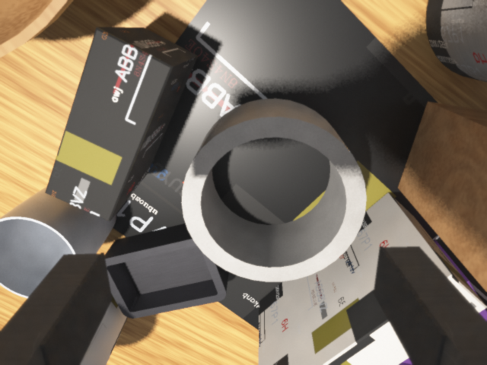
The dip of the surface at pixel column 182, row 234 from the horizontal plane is 90°.
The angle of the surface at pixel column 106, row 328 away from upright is 0°.
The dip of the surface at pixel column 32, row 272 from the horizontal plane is 89°.
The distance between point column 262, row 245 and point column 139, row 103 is 0.116 meters.
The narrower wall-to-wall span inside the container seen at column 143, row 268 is 0.040 meters.
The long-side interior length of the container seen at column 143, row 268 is 0.065 meters.
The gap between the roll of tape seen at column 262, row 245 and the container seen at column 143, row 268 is 0.007 meters.
